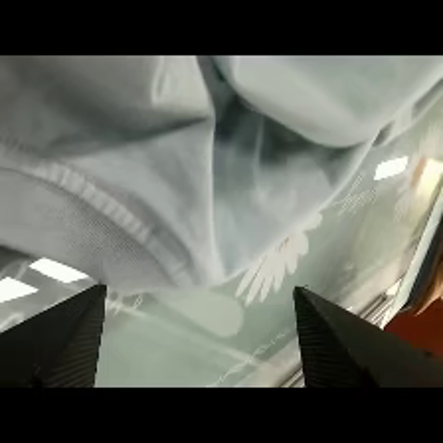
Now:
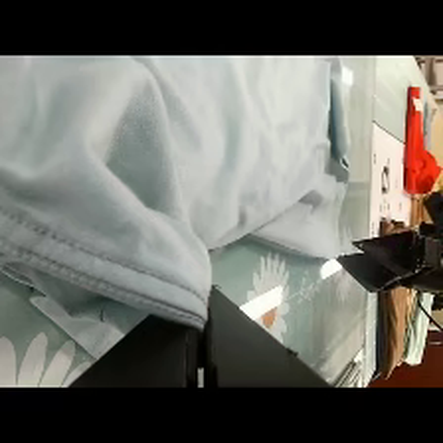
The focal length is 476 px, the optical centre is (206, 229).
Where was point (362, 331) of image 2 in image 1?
[411, 256]
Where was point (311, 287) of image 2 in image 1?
[362, 197]
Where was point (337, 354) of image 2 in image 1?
[370, 282]
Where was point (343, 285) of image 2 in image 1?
[406, 198]
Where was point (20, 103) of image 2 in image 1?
out of view
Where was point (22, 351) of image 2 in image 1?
out of view
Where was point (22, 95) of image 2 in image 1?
out of view
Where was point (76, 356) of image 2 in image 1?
out of view
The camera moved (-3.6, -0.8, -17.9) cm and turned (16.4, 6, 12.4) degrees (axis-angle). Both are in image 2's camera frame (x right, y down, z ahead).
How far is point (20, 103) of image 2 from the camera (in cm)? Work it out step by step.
Same point in image 1: out of view, so can't triangulate
Depth ≈ 21.2 cm
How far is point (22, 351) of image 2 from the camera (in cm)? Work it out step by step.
Same point in image 1: out of view, so can't triangulate
Depth ≈ 23.0 cm
